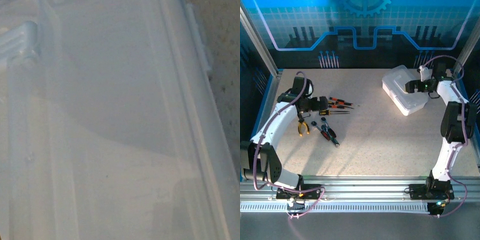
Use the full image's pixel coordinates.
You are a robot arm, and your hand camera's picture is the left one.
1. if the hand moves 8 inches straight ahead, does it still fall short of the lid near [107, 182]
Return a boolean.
false
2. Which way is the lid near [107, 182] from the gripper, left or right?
left
